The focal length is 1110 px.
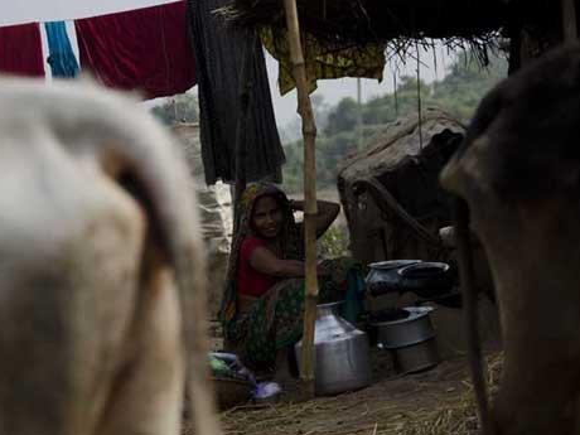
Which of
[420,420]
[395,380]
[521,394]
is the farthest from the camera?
[395,380]

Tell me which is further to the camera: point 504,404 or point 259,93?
point 259,93

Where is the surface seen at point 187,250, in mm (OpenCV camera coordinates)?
(-172, 55, 1862)

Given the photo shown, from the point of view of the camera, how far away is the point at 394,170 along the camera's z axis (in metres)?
8.04

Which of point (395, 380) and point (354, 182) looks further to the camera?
point (354, 182)

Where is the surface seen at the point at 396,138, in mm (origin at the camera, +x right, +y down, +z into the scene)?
(858, -640, 8919)

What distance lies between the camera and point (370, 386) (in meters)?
6.31

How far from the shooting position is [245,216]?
22.1 ft

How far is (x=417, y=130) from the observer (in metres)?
8.84

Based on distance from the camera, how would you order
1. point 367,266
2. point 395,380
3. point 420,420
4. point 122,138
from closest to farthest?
point 122,138, point 420,420, point 395,380, point 367,266

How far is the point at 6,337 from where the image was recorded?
5.35 ft

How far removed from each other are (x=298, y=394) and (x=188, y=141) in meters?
5.51

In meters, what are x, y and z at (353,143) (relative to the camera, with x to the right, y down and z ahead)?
(2.64, -3.08, 45.94)

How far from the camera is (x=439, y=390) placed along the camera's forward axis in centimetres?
587

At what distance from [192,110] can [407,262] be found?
833 cm

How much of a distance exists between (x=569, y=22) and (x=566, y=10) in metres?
0.07

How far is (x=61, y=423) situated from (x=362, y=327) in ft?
16.8

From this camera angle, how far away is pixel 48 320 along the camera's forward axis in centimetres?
165

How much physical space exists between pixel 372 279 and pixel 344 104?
5000 cm

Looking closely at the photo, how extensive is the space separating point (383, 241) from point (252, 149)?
1288mm

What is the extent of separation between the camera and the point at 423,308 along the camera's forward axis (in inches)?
261

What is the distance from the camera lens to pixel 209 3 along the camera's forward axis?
865 cm

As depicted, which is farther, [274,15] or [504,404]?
[274,15]
